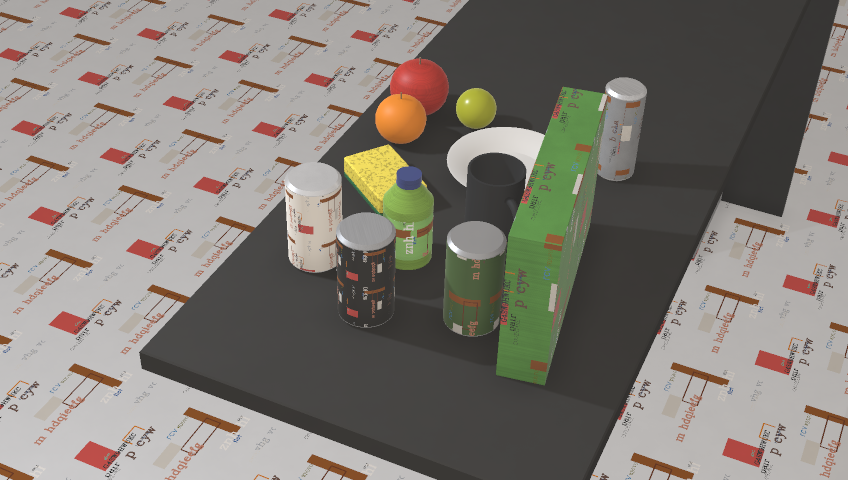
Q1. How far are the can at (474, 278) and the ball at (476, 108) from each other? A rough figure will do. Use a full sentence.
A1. A straight line from the can at (474, 278) to the ball at (476, 108) would be 0.4 m long.

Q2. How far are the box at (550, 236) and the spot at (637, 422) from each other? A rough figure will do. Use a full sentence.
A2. A straight line from the box at (550, 236) to the spot at (637, 422) would be 1.4 m long.

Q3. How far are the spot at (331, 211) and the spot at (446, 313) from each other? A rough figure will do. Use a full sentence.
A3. A straight line from the spot at (331, 211) to the spot at (446, 313) would be 0.2 m long.

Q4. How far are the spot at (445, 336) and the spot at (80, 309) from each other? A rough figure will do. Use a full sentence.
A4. A straight line from the spot at (445, 336) to the spot at (80, 309) would be 1.6 m long.

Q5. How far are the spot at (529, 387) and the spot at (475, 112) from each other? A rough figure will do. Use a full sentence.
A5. A straight line from the spot at (529, 387) to the spot at (475, 112) would be 0.5 m long.

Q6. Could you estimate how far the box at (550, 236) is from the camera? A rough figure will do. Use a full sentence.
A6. As far as I can tell, the box at (550, 236) is 1.2 m from the camera.

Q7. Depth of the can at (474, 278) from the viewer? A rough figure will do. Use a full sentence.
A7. Along the camera's viewing axis, the can at (474, 278) is 1.3 m out.

